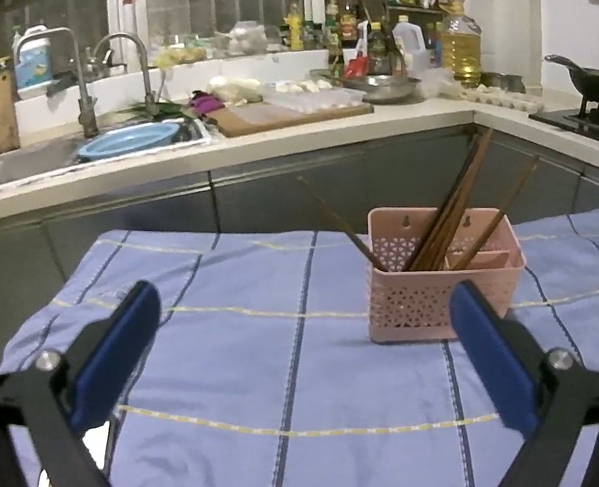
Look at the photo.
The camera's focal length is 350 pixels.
Q: Check if the spot at (493, 353) is closer to camera than the spot at (497, 159). Yes or no?
A: Yes
Q: Using depth, how far is the spot at (371, 110) from the spot at (262, 279)?
A: 0.575 m
Q: Checking: how far is the spot at (125, 61) from my camera right now?
A: 0.995 m
Q: For my depth test, please say which of the spot at (262, 279) and the spot at (371, 110) is the farther object.
A: The spot at (371, 110)
